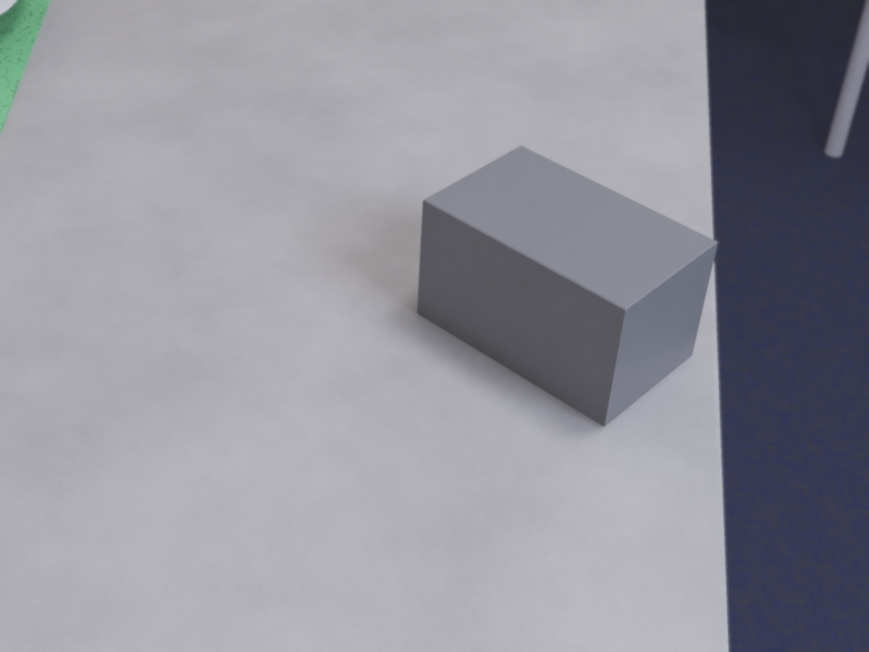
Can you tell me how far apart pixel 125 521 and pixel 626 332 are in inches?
6.43

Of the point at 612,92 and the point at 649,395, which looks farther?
the point at 612,92

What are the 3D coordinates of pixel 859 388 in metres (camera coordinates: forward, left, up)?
(1.678, -0.552, -0.081)

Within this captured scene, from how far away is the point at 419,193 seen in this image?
53.2 centimetres

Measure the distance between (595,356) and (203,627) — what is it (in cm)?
14.8

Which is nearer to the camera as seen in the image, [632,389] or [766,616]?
[632,389]

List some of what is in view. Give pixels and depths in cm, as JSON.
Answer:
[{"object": "block", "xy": [563, 280], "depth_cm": 40.9}]

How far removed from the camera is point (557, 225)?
429 mm

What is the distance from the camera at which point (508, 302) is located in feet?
1.415

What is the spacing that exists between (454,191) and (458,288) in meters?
0.033

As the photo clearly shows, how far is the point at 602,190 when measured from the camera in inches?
17.62

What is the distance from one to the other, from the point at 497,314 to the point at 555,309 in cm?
2.7

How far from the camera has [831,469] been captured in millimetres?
1559

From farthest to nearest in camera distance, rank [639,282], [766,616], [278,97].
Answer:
1. [766,616]
2. [278,97]
3. [639,282]

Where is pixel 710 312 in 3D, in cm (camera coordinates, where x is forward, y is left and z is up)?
(47.9, -10.2, 0.5)

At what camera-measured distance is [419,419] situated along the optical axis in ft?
1.395

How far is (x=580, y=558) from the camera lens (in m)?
0.382

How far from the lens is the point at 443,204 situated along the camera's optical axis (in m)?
0.436
